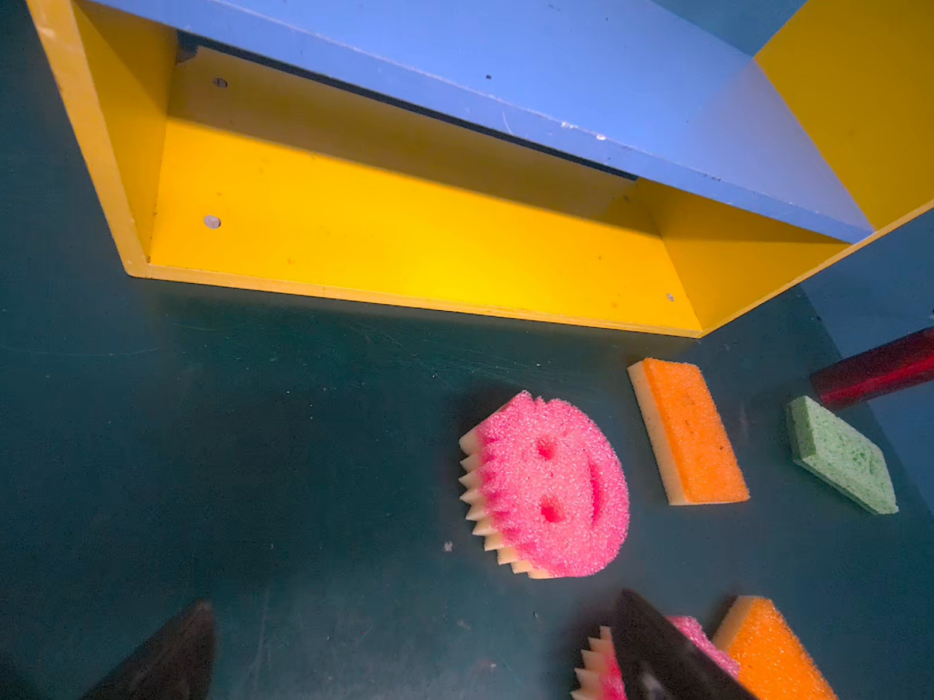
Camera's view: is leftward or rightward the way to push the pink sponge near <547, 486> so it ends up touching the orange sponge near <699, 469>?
rightward
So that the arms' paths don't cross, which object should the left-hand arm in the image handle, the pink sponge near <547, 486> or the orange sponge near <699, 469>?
the pink sponge
